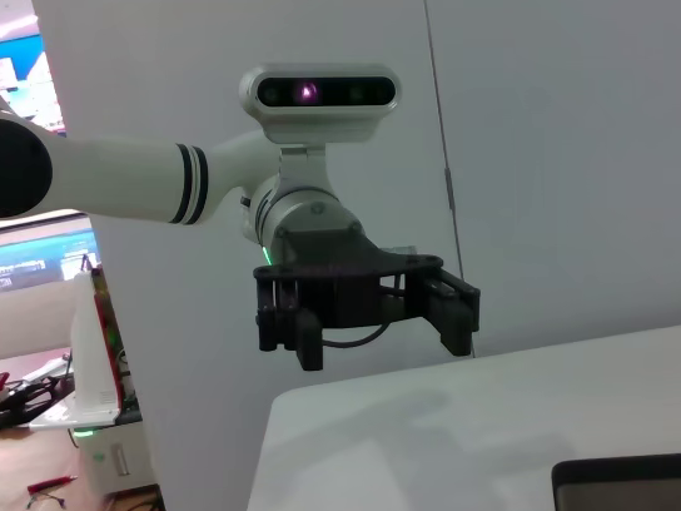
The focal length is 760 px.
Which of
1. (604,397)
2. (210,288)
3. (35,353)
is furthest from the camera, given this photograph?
(35,353)

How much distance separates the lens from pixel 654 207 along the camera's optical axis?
2.465 ft

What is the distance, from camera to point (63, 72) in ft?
2.408

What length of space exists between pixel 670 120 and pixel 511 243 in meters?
0.187

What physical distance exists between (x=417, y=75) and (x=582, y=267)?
0.257 m

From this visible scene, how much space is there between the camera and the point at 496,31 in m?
0.708

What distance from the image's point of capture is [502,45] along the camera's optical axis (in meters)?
0.712

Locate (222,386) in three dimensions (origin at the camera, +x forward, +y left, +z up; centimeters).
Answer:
(81.5, 12.7, -14.1)

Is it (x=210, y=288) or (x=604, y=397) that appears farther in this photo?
(x=210, y=288)

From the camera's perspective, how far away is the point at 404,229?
765mm

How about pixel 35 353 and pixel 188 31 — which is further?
pixel 35 353

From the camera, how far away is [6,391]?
2.334 metres

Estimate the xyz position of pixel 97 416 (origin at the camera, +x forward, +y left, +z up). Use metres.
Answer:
(1.634, 0.521, -0.345)

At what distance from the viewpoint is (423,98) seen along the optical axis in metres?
0.727

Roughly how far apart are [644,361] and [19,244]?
241.5cm

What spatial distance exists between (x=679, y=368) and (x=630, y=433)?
13.4 cm

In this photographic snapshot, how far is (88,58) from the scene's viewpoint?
0.729 meters

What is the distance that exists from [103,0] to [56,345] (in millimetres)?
2183

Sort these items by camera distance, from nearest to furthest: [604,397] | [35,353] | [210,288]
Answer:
1. [604,397]
2. [210,288]
3. [35,353]

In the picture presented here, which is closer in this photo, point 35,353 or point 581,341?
point 581,341

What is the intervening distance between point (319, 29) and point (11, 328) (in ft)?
7.576

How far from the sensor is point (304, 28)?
0.713m

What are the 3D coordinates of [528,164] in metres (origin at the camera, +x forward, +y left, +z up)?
(0.743, -0.184, 0.089)
